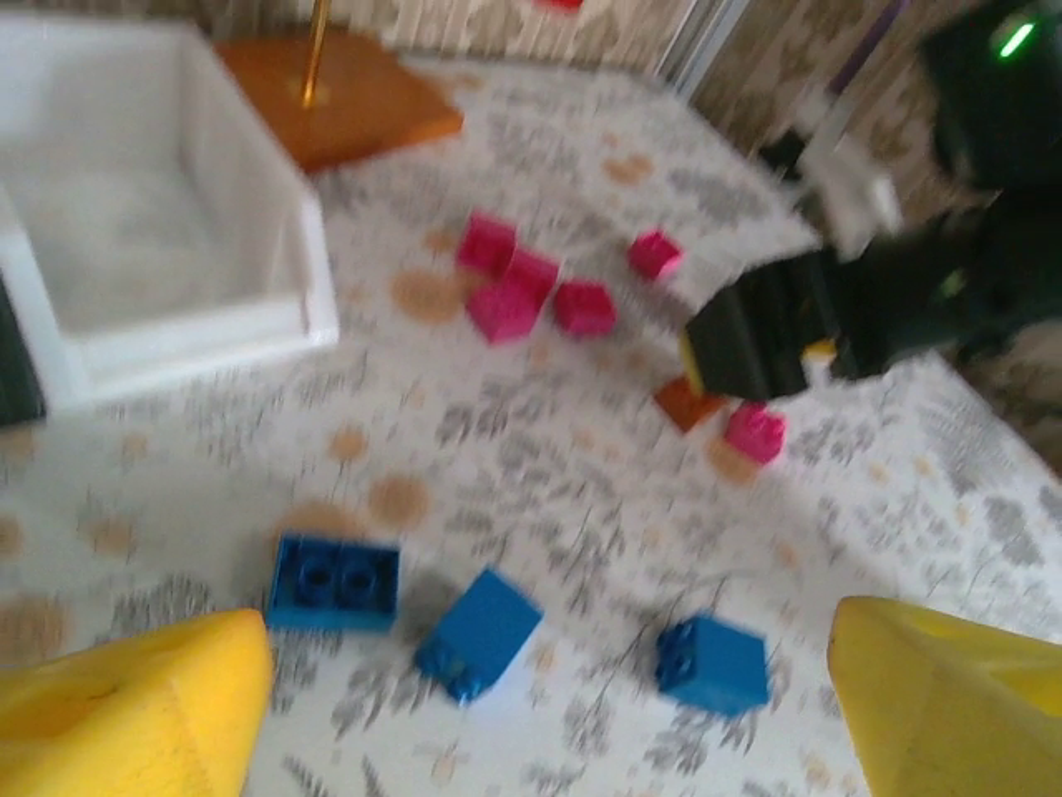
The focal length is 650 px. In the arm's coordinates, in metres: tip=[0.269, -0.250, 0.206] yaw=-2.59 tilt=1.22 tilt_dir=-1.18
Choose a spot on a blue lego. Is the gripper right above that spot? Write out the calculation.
Blue lego: pixel (485, 630)
Spot straight below the gripper: below the picture
Offset right in the picture ≈ 0.038 m
Offset up in the picture ≈ 0.066 m
Picture right, in the arm's axes = (cos(yaw), sin(yaw)) = (cos(-2.59), sin(-2.59)) = (-0.852, -0.524)
Picture up, in the arm's axes = (-sin(yaw), cos(yaw)) = (0.524, -0.852)
Move = offset right × picture right + offset up × picture up = 0.038 × (-0.852, -0.524) + 0.066 × (0.524, -0.852) = (0.002, -0.076) m
Target = tip + move = (0.269, -0.250) + (0.002, -0.076) = (0.271, -0.326) m
Length of the move = √(0.002² + (-0.076)²) = 0.076 m
Lined up (within 0.02 m)? 0.076 ≥ 0.02, so no
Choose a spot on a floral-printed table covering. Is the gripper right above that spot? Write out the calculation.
Floral-printed table covering: pixel (528, 457)
Spot straight below the gripper: below the picture
Offset right in the picture ≈ 0.067 m
Offset up in the picture ≈ 0.177 m
Picture right, in the arm's axes = (cos(yaw), sin(yaw)) = (cos(-2.59), sin(-2.59)) = (-0.852, -0.524)
Picture up, in the arm's axes = (-sin(yaw), cos(yaw)) = (0.524, -0.852)
Move = offset right × picture right + offset up × picture up = 0.067 × (-0.852, -0.524) + 0.177 × (0.524, -0.852) = (0.036, -0.186) m
Target = tip + move = (0.269, -0.250) + (0.036, -0.186) = (0.305, -0.436) m
Length of the move = √(0.036² + (-0.186)²) = 0.189 m
Lined up (within 0.02 m)? 0.189 ≥ 0.02, so no
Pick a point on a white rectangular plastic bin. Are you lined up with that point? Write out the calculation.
White rectangular plastic bin: pixel (163, 258)
Spot straight below the gripper: below the picture
Offset right in the picture ≈ -0.141 m
Offset up in the picture ≈ 0.243 m
Picture right, in the arm's axes = (cos(yaw), sin(yaw)) = (cos(-2.59), sin(-2.59)) = (-0.852, -0.524)
Picture up, in the arm's axes = (-sin(yaw), cos(yaw)) = (0.524, -0.852)
Move = offset right × picture right + offset up × picture up = -0.141 × (-0.852, -0.524) + 0.243 × (0.524, -0.852) = (0.247, -0.133) m
Target = tip + move = (0.269, -0.250) + (0.247, -0.133) = (0.516, -0.383) m
Length of the move = √(0.247² + (-0.133)²) = 0.281 m
Lined up (within 0.02 m)? 0.281 ≥ 0.02, so no
